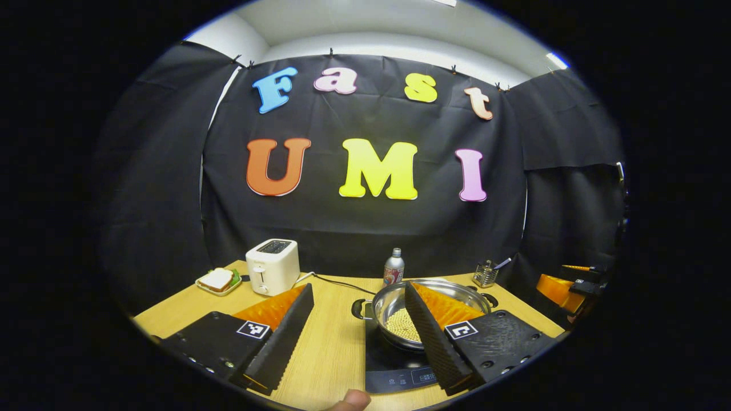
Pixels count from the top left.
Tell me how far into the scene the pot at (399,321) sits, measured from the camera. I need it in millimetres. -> 321 mm from the camera.
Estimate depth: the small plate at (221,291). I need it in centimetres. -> Somewhere near 36.4 cm.
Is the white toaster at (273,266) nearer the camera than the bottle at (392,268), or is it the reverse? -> Looks like the white toaster.
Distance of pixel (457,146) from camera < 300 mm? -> No.
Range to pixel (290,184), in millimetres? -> Somewhere near 758 mm.
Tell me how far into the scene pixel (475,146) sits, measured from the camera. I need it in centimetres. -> That's 78.9 cm.
